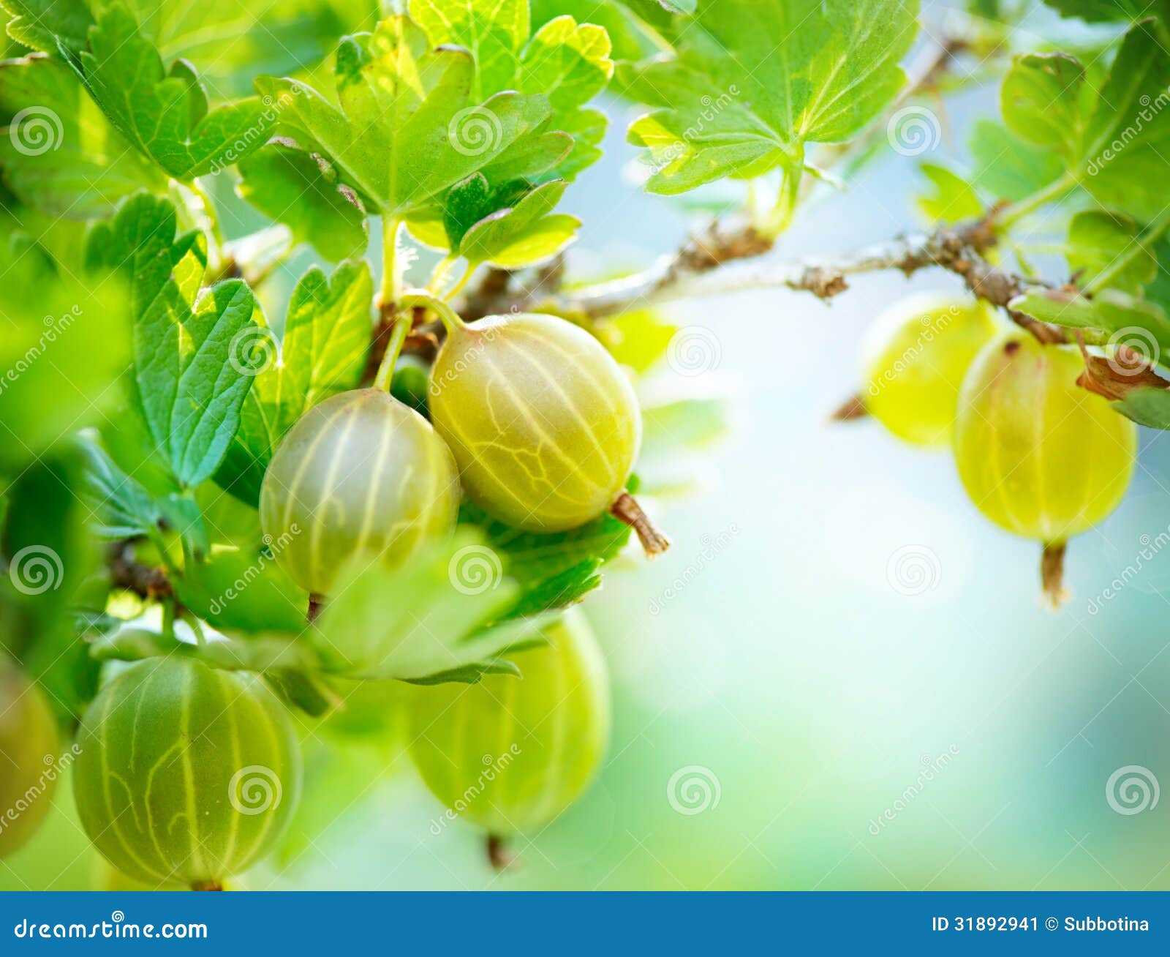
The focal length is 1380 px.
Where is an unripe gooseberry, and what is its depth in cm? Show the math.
Position in the image: (1039, 447)
Opposite edges: (1004, 337), (1058, 601)
Size in pixels = √((1058 − 1004)² + (601 − 337)²) = 269 px
True size ≈ 2.8 cm
Distance from the camera = focal length × true size / size in pixels = 1380 × 2.8 / 269 = 14.4 cm
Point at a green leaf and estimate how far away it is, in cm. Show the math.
Position in the image: (181, 336)
Opposite edges: (144, 195), (212, 474)
Size in pixels = √((212 − 144)² + (474 − 195)²) = 287 px
True size ≈ 2.4 cm
Distance from the camera = focal length × true size / size in pixels = 1380 × 2.4 / 287 = 11.5 cm
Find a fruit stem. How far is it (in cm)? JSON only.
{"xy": [393, 350], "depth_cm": 12.0}
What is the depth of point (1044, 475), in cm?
14.2
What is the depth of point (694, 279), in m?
0.15
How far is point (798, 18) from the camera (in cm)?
11.8
